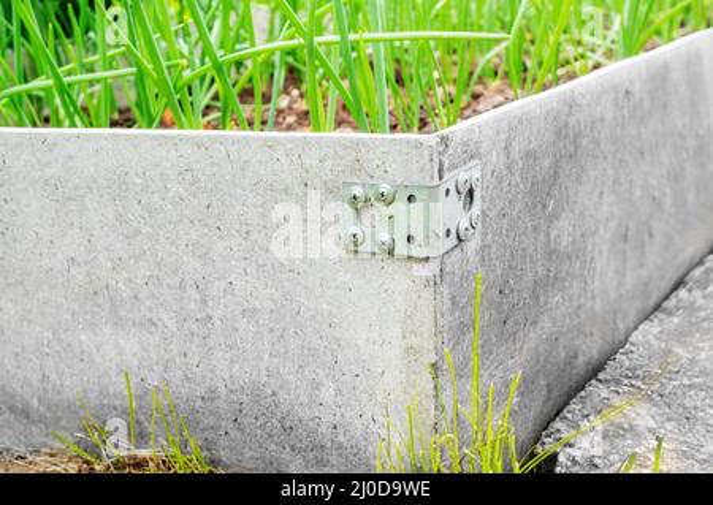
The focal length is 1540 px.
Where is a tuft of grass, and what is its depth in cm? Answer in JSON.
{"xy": [480, 432], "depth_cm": 80.7}
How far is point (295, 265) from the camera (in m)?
0.83
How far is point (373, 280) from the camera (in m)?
0.81
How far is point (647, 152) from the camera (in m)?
1.13
